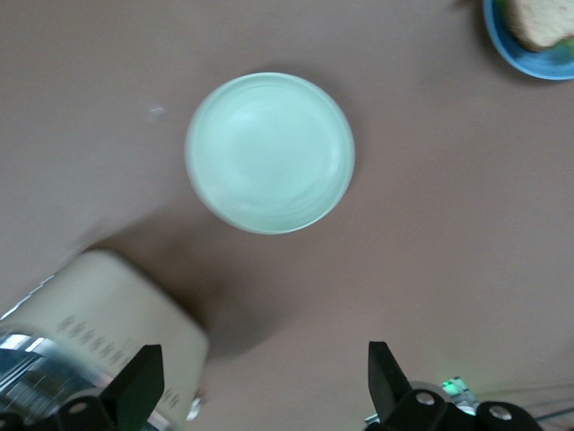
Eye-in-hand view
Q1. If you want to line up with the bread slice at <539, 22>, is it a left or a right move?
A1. right

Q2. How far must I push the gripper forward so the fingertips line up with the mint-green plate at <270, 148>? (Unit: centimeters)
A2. about 28.3 centimeters

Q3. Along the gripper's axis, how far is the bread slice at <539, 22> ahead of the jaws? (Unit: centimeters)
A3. about 21.7 centimeters

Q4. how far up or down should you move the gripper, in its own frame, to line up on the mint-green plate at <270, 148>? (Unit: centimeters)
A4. up: 12.6 centimeters

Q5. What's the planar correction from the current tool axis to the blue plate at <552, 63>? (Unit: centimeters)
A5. right: 30.4 centimeters / up: 21.6 centimeters

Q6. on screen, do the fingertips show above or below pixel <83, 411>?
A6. above

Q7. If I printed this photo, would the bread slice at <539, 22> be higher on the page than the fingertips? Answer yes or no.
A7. yes

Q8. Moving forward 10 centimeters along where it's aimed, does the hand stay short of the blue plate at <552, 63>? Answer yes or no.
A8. yes

